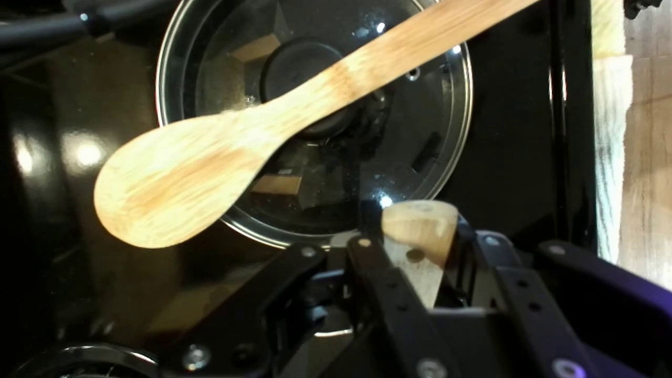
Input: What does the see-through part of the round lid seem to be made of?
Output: Clear glass
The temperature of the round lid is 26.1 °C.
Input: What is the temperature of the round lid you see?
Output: The round lid is at 26.1 °C.
Input: Work out how far the wide-headed wooden spoon located at (173, 178) is from the spot located at (422, 272).
Output: About 13.9 centimetres.
Input: Find the depth of the spot at pixel (568, 185).
Output: About 28.8 centimetres.
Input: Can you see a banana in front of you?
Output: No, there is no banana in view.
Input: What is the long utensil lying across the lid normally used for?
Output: It is normally used for stirring food while cooking.
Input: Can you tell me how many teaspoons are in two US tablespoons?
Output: There are six teaspoons in two US tablespoons.
